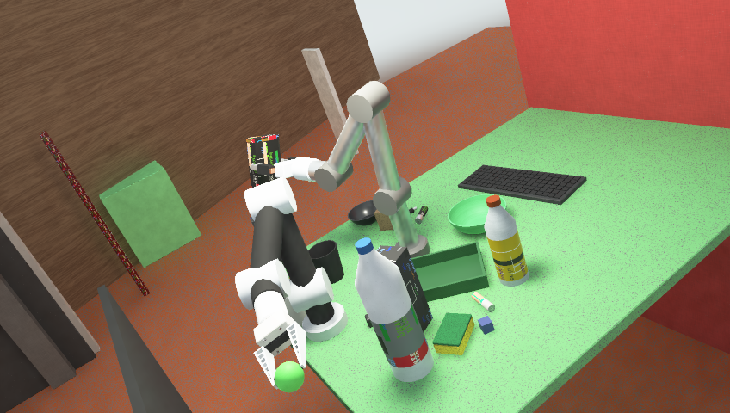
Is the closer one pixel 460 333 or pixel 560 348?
pixel 560 348

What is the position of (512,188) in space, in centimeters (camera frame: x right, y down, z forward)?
(42.2, -5.0, 158.1)

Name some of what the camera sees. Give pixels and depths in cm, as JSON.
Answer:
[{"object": "keyboard", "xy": [523, 183], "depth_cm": 158.4}, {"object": "bowl", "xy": [362, 213], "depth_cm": 177.4}, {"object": "tray", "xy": [451, 272], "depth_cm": 136.0}, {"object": "box", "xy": [263, 155], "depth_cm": 160.1}]

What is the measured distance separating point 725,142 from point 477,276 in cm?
78.6

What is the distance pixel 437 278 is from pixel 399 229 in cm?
16.4

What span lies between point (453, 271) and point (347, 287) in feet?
0.943

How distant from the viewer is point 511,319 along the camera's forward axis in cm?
115.3

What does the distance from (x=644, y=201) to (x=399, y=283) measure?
2.356 ft

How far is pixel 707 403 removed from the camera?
178.0 cm

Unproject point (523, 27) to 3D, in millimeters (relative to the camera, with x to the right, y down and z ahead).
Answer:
(551, -623, 1920)

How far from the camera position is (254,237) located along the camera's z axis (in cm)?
117.5

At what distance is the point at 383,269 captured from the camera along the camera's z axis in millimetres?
1001

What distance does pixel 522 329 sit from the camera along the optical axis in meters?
1.118

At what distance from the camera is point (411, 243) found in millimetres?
1447

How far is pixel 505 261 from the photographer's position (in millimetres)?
1211

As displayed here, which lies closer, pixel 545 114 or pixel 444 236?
pixel 444 236

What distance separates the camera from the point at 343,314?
131.3cm

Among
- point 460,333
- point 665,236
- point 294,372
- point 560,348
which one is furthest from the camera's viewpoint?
point 665,236
